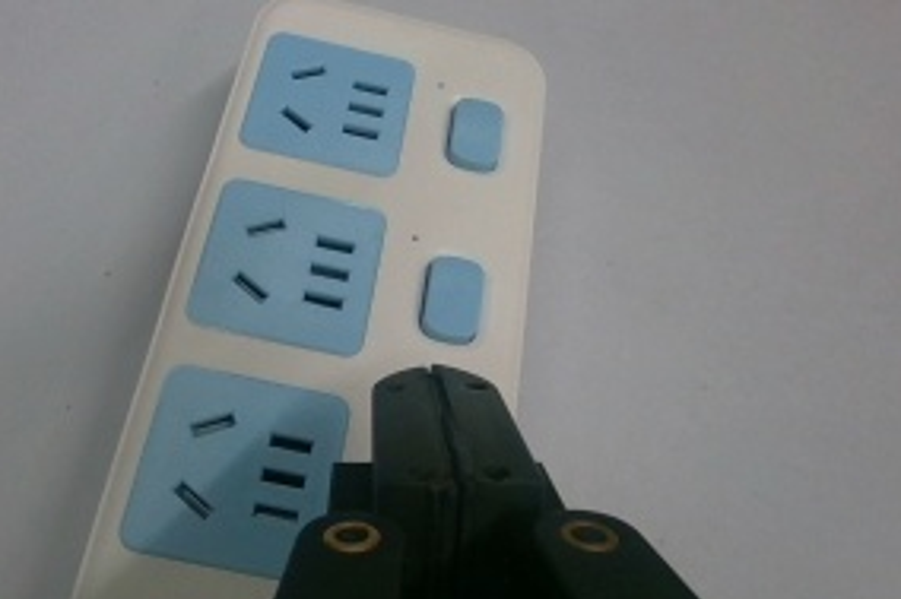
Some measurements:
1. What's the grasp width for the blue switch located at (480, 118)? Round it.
1 cm wide.
